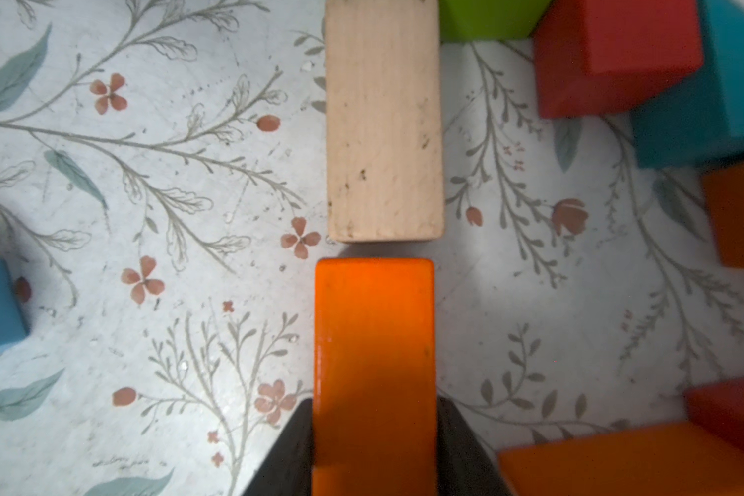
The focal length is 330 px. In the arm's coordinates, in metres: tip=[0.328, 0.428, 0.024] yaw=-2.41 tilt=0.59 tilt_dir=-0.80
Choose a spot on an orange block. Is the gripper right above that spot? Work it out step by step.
Orange block: pixel (375, 366)
Going straight down, the gripper lands at: (381, 419)
Gap right in the image ≈ -0.001 m
Gap up in the image ≈ 0.017 m
Image right, in the arm's axes = (cos(yaw), sin(yaw)) = (cos(-2.41), sin(-2.41)) = (-0.744, -0.668)
Image up, in the arm's axes = (-sin(yaw), cos(yaw)) = (0.668, -0.744)
Move = gap right · image right + gap up · image up = -0.001 · (-0.744, -0.668) + 0.017 · (0.668, -0.744) = (0.012, -0.012) m
Target = tip + move = (0.328, 0.428) + (0.012, -0.012) = (0.340, 0.416) m
Length of the move = √(0.012² + (-0.012)²) = 0.017 m
Lined up (within 0.02 m)? 0.017 < 0.02, so yes
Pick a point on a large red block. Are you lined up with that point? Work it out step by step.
Large red block: pixel (617, 37)
Going straight down, the gripper lands at: (381, 419)
Gap right in the image ≈ 0.059 m
Gap up in the image ≈ 0.095 m
Image right, in the arm's axes = (cos(yaw), sin(yaw)) = (cos(-2.41), sin(-2.41)) = (-0.744, -0.668)
Image up, in the arm's axes = (-sin(yaw), cos(yaw)) = (0.668, -0.744)
Move = gap right · image right + gap up · image up = 0.059 · (-0.744, -0.668) + 0.095 · (0.668, -0.744) = (0.020, -0.110) m
Target = tip + move = (0.328, 0.428) + (0.020, -0.110) = (0.348, 0.318) m
Length of the move = √(0.020² + (-0.110)²) = 0.112 m
Lined up (within 0.02 m)? 0.112 ≥ 0.02, so no
